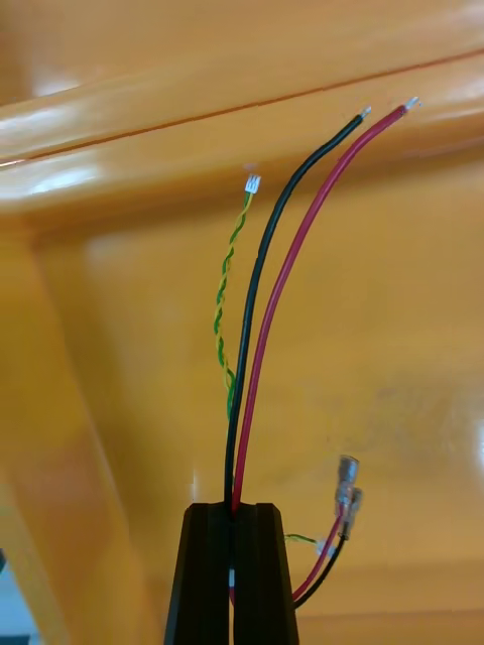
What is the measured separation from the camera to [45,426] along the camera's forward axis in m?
0.189

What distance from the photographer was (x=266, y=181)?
0.570ft

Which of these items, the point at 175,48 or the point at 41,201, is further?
the point at 175,48

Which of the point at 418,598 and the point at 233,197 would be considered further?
the point at 418,598

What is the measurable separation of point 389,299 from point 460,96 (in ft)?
0.320

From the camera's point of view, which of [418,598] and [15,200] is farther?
[418,598]

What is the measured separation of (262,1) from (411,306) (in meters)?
0.145

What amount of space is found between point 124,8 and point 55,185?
0.097 m

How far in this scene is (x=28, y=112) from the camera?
118 millimetres

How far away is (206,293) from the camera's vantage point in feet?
0.645

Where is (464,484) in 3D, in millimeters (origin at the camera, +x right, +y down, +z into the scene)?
(126, 88, 215)

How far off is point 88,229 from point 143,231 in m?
0.028

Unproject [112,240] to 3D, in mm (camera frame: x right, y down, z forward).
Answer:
(-59, -40, 193)

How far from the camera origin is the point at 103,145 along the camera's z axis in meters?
0.119

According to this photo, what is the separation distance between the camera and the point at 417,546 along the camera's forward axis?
0.753 feet

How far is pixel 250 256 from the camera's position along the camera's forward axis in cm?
18.9

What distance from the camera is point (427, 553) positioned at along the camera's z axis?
0.756 ft
